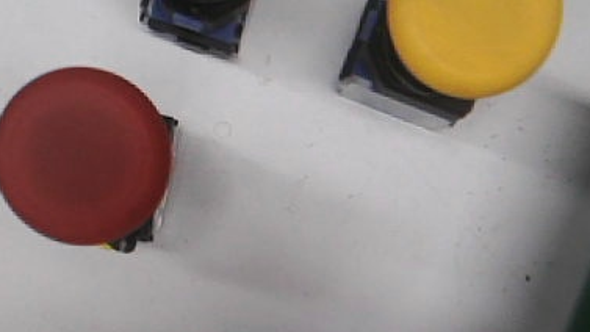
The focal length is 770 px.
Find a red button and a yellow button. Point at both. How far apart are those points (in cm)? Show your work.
Red button: pixel (82, 143), depth ≈ 16.8 cm
Yellow button: pixel (474, 16), depth ≈ 16.8 cm
Gap in the image plane ≈ 8.9 cm
Depth gap = 16.8 − 16.8 = 0.0 cm
Total distance = √(gap in the image plane² + depth gap²) = √(8.9² + 0.0²) = 8.9 cm
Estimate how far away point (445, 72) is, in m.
0.169
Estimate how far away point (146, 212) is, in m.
0.172
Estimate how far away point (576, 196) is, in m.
0.246
